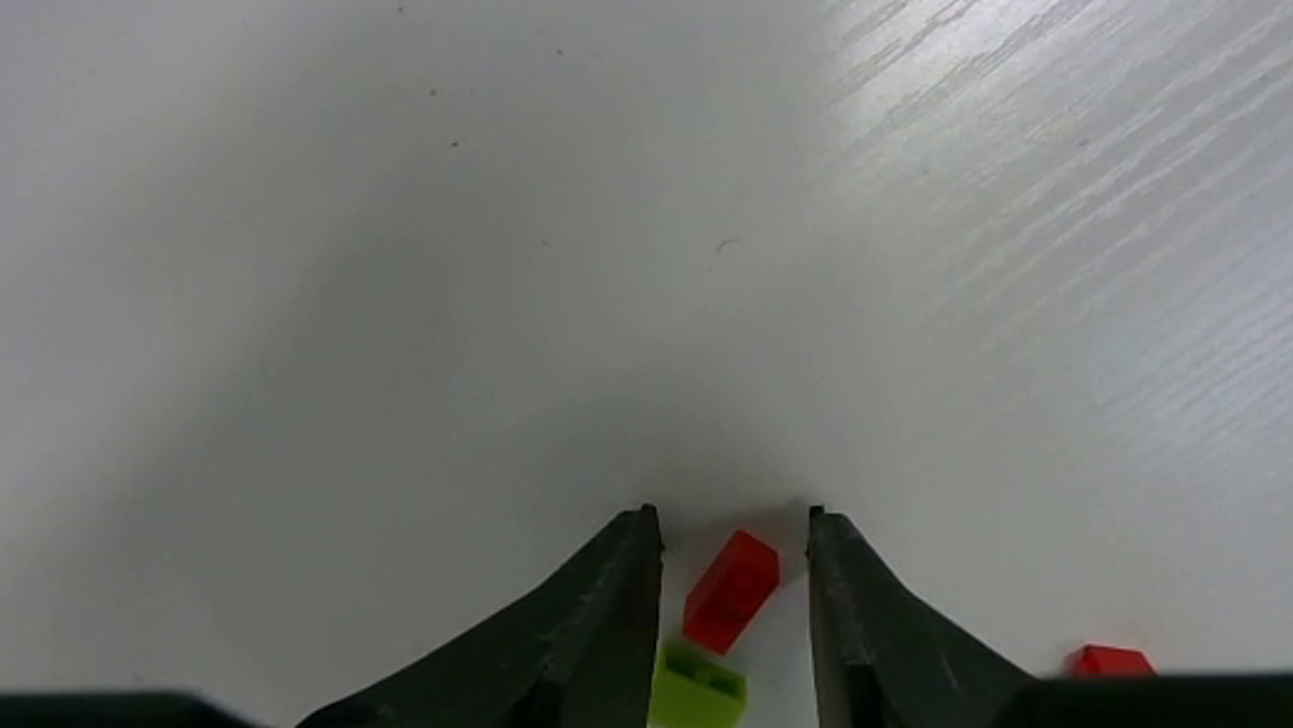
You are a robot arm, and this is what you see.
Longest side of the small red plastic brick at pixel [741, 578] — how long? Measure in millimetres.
Probably 18 millimetres.
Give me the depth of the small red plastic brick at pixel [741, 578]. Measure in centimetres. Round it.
About 15 centimetres from the camera.
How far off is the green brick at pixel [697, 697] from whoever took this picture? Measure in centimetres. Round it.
Close to 15 centimetres.
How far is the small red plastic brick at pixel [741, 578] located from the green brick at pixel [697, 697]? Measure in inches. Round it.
I get 1 inch.
